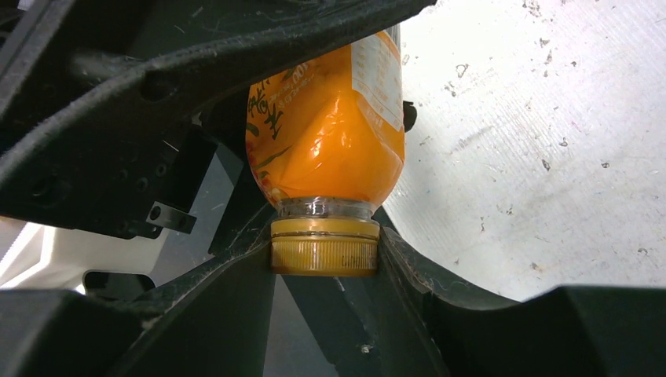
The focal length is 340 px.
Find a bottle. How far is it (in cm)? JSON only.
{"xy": [324, 129], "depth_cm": 11.0}
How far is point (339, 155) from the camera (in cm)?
11.0
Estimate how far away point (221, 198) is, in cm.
47.9
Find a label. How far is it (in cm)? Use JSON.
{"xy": [375, 55], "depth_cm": 12.3}
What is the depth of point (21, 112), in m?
0.072
